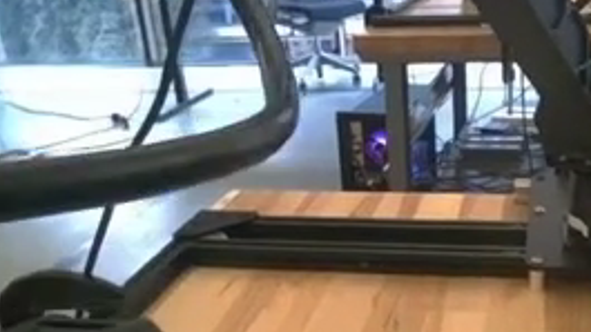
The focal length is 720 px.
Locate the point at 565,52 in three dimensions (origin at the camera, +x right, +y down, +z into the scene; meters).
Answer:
(0.175, -0.074, 0.456)

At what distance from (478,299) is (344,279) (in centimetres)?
11.9

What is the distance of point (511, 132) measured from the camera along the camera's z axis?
281.7 cm

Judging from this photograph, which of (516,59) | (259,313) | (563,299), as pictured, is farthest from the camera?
(259,313)

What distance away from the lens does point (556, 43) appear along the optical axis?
442 mm

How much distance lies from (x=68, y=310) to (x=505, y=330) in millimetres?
328

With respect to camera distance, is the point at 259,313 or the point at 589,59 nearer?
the point at 589,59

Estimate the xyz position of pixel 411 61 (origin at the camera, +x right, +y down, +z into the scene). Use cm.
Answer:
(29.4, -26.0, 181.7)

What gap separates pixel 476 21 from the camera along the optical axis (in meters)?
1.851

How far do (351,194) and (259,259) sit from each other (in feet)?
0.559

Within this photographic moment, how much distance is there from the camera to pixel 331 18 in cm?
440.0

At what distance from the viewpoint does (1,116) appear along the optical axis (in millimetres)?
4782

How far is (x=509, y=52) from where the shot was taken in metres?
0.456

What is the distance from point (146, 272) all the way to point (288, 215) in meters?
0.179

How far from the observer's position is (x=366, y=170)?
2474 millimetres

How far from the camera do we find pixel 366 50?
73.22 inches

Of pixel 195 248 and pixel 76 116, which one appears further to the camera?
pixel 76 116

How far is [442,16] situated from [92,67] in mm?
4003

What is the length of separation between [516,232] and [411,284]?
0.111m

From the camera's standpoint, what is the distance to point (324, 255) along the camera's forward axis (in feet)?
2.074

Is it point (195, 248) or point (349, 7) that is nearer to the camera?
point (195, 248)

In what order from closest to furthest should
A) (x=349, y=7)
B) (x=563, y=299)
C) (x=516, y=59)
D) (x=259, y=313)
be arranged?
(x=516, y=59), (x=563, y=299), (x=259, y=313), (x=349, y=7)

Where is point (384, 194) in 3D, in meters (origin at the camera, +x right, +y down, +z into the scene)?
(0.098, 0.032, 0.776)
